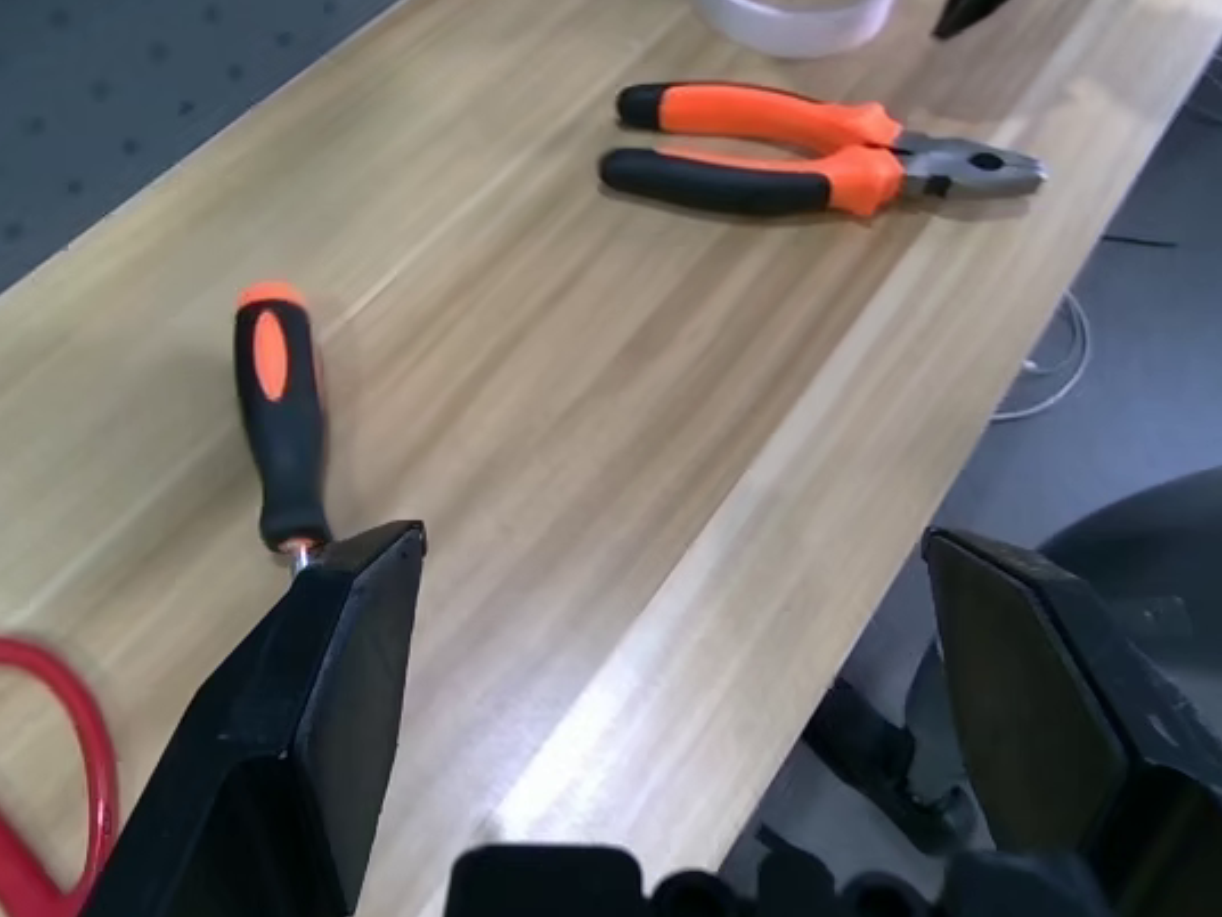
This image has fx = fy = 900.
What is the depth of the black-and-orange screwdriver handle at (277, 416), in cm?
24.8
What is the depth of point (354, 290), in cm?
30.2
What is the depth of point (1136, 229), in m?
1.160
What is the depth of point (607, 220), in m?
0.318
